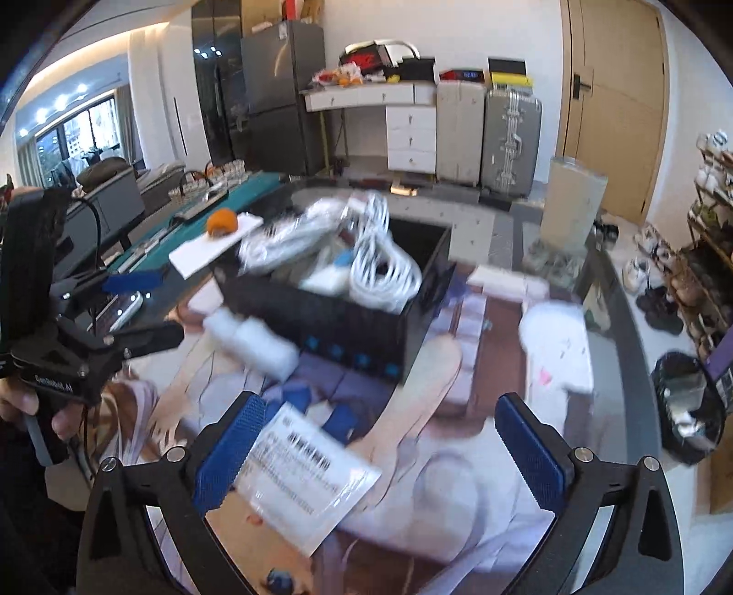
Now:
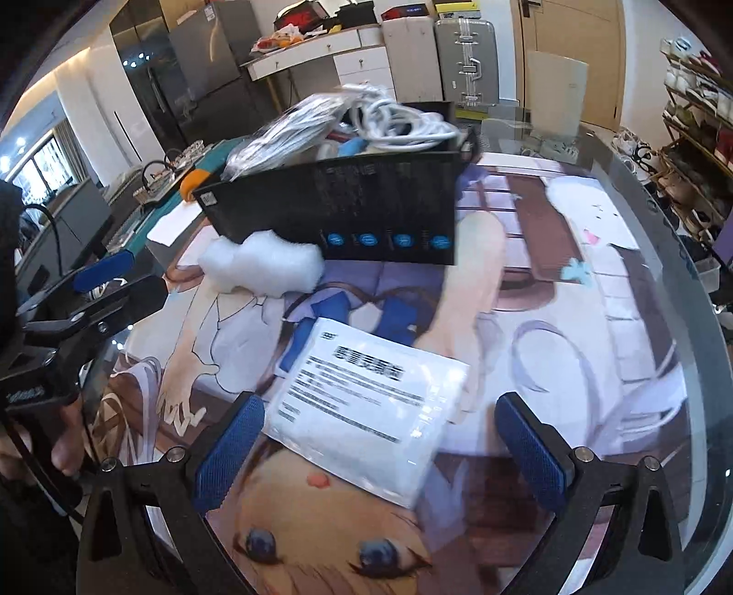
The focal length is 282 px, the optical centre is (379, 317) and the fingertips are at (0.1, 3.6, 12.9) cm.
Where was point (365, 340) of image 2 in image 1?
[312, 435]
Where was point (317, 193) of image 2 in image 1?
[303, 307]
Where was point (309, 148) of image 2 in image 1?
[310, 252]
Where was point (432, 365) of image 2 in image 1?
[354, 467]
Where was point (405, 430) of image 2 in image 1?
[319, 506]
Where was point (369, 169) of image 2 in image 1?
[341, 307]
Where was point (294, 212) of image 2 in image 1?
[284, 311]
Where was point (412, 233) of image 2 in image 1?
[371, 356]
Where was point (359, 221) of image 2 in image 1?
[332, 334]
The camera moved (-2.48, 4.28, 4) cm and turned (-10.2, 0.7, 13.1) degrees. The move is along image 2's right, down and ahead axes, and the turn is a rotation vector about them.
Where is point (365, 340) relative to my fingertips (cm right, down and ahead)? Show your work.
Match in image 1: (312, 435)
Lens distortion: too large to triangulate
Depth ≈ 14.3 cm
Right of the camera = (x − centre x) × depth ÷ focal length = (365 − 379) × 14.3 ÷ 282 = -0.7 cm
Down from the camera = (y − centre y) × depth ÷ focal length = (340 − 317) × 14.3 ÷ 282 = 1.2 cm
Offset = (right, down, depth) − fingertips = (-0.7, 1.2, 14.3) − (0.1, 3.6, 12.9) = (-0.8, -2.4, 1.4) cm
Between the fingers? no
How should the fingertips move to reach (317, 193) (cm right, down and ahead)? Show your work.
Match in image 1: (303, 307)
Lens distortion: too large to triangulate
Depth ≈ 14.3 cm
Right of the camera ≈ -3.4 cm
Down from the camera ≈ -6.9 cm
Offset = (right, down, depth) − fingertips = (-3.4, -6.9, 14.3) − (0.1, 3.6, 12.9) = (-3.5, -10.5, 1.4) cm
Between the fingers? no
